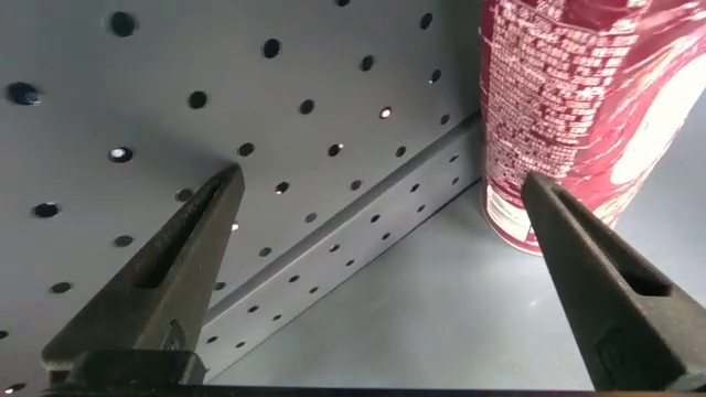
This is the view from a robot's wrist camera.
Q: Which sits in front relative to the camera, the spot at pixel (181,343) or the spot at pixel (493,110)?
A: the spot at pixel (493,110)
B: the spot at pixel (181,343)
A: B
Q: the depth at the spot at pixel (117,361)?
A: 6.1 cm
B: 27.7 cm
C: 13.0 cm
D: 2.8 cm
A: A
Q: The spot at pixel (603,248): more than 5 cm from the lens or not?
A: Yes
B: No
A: A
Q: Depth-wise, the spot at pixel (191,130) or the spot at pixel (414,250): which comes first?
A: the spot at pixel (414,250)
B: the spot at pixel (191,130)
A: B
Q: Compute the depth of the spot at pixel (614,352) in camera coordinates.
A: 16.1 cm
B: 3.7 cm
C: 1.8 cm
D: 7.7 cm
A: D
